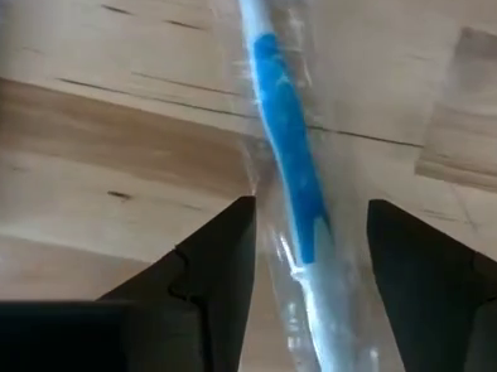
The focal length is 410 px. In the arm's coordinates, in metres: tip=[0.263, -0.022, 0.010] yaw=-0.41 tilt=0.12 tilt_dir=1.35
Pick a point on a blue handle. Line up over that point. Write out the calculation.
Blue handle: pixel (283, 158)
Where the gripper would land: (322, 212)
Gap right in the image ≈ -0.011 m
Gap up in the image ≈ 0.015 m
Image right, in the arm's axes = (cos(yaw), sin(yaw)) = (cos(-0.41), sin(-0.41)) = (0.917, -0.399)
Image up, in the arm's axes = (-sin(yaw), cos(yaw)) = (0.399, 0.917)
Move = gap right * image right + gap up * image up = -0.011 * (0.917, -0.399) + 0.015 * (0.399, 0.917) = (-0.004, 0.018) m
Target = tip + move = (0.263, -0.022) + (-0.004, 0.018) = (0.259, -0.004) m
Distance to move = sqrt((-0.004)^2 + 0.018^2) = 0.018 m
Already lined up (within 0.02 m)? 0.018 < 0.02, so yes
